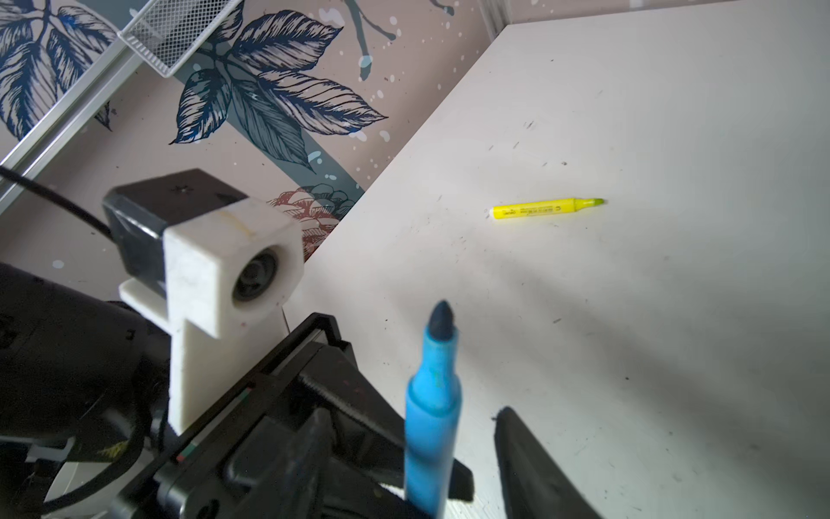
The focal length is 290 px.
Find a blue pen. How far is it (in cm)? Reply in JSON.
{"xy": [433, 392], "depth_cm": 6.9}
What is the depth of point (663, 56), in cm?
36.2
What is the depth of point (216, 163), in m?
0.504
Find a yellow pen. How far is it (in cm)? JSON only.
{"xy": [572, 204], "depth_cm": 32.3}
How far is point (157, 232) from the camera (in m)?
0.077
